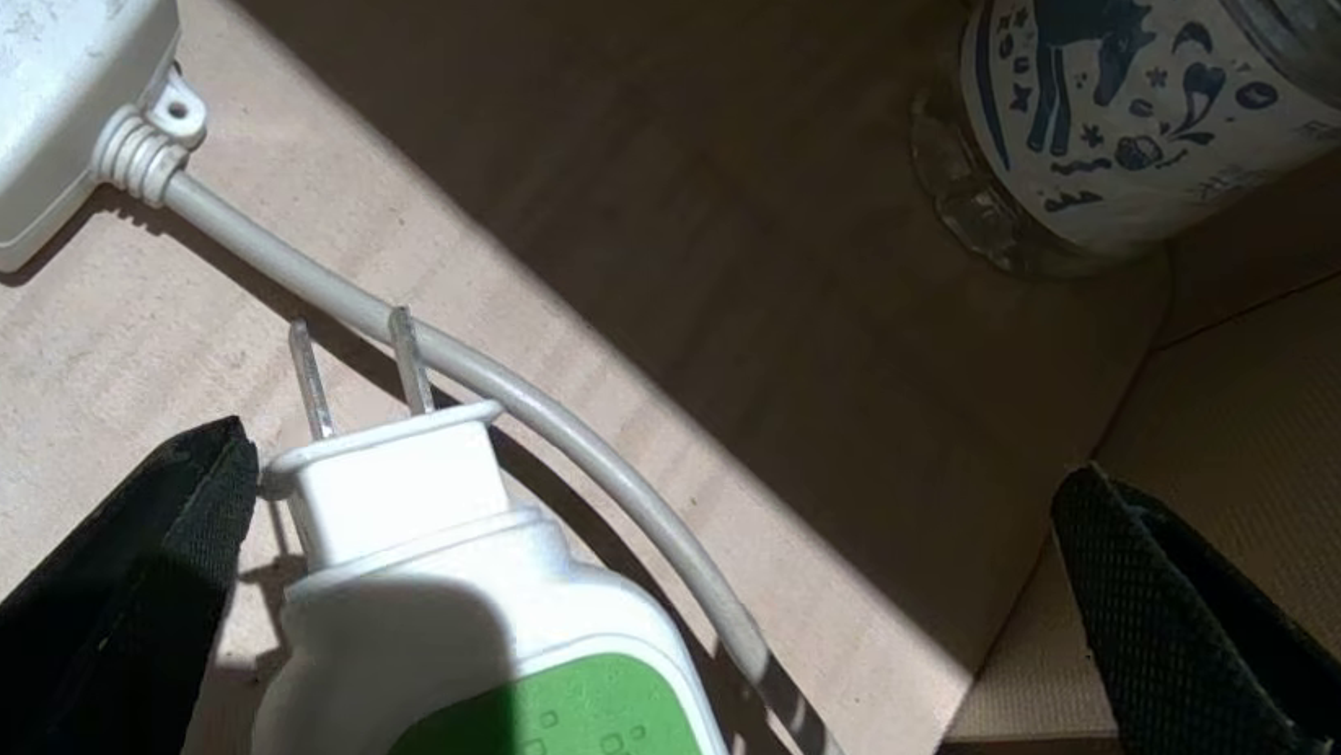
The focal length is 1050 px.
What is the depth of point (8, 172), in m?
0.158
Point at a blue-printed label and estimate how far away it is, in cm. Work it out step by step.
Position in the image: (1136, 114)
Opposite edges: (1027, 209), (1228, 14)
Apparent size = sqrt((1228 - 1027)**2 + (209 - 14)**2) = 280 px
True size ~ 5.6 cm
Depth = focal length * true size / apparent size = 1050 * 5.6 / 280 = 21.0 cm
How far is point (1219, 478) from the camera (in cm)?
21.6
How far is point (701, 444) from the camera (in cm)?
22.5
